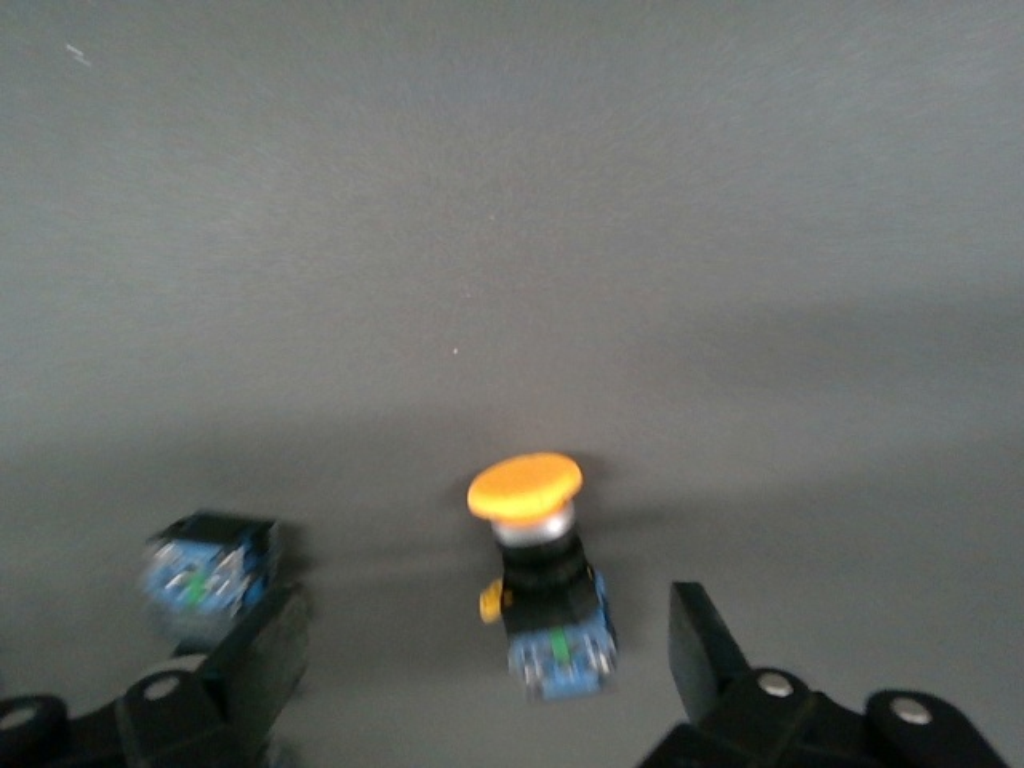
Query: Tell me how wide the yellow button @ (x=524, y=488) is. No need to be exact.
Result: Maybe 4 cm.
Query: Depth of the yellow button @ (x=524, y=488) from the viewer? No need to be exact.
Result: It's 20 cm away.
